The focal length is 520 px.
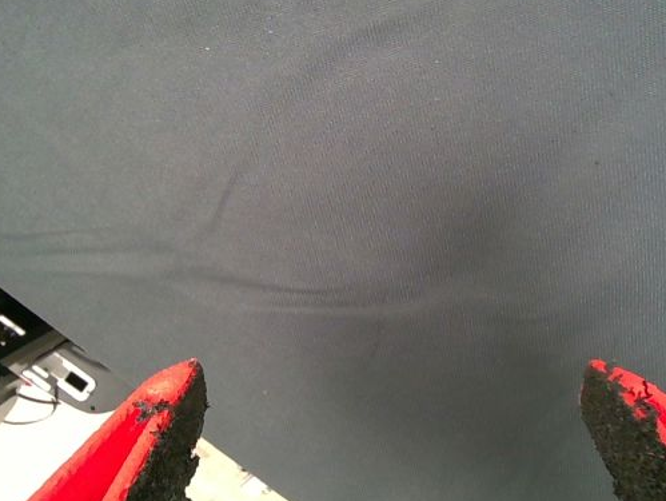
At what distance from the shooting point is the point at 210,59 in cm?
17.5

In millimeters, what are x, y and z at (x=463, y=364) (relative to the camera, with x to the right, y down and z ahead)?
(50, 44, 196)

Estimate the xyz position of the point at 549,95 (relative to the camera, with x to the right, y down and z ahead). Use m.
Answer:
(0.070, -0.050, 0.164)

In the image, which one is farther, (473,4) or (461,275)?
(461,275)

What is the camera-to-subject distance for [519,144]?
16.9 centimetres

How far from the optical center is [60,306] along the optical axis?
213 mm

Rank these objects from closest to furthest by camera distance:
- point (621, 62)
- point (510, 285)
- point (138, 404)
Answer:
point (138, 404) < point (621, 62) < point (510, 285)

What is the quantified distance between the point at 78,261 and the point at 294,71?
0.113m

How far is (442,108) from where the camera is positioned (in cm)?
17.0

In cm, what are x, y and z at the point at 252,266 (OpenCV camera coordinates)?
(-3.0, 0.6, 19.6)

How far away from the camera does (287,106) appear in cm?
17.6

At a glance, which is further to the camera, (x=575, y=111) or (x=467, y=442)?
(x=467, y=442)

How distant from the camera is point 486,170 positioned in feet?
0.569

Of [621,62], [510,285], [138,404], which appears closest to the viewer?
[138,404]

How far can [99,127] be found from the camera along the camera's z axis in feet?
0.615

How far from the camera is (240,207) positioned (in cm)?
19.0

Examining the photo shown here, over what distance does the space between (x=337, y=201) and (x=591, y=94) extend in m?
0.090

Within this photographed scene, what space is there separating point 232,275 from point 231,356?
35mm

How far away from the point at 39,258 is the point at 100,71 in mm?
79

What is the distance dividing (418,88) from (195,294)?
113 mm

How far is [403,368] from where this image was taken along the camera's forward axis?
20.1 cm

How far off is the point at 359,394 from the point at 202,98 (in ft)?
0.416
